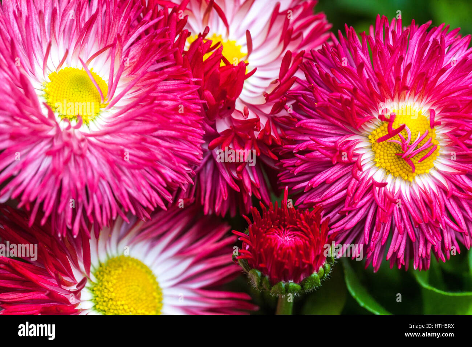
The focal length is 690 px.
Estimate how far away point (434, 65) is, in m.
0.14
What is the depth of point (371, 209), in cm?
14.2
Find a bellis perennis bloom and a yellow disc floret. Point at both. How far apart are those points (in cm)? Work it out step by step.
Bellis perennis bloom: pixel (285, 248), depth ≈ 13.2 cm
Yellow disc floret: pixel (405, 144), depth ≈ 14.4 cm
Offset across the image ≈ 3.3 cm
Depth offset = 14.4 - 13.2 = 1.2 cm
Straight-line distance = √(offset across the image² + depth offset²) = √(3.3² + 1.2²) = 3.5 cm
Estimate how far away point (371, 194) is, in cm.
14.2
